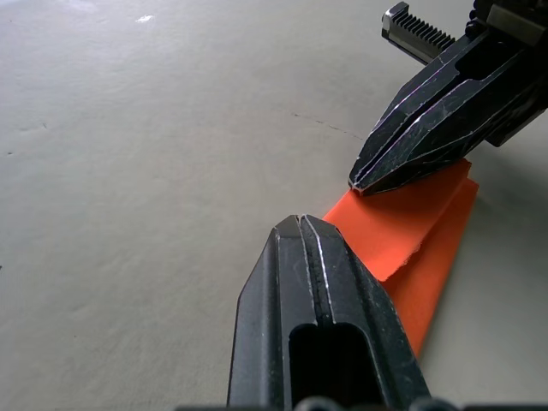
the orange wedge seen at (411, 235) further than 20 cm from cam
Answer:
No.
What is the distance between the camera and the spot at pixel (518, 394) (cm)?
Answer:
9.2 cm.
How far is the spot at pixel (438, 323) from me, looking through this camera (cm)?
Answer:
10.2 cm.
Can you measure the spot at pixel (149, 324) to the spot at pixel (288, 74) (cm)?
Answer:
13.0 cm.
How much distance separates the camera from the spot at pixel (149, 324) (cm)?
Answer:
8.7 cm.
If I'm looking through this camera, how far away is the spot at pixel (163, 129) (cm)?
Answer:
12.8 cm.
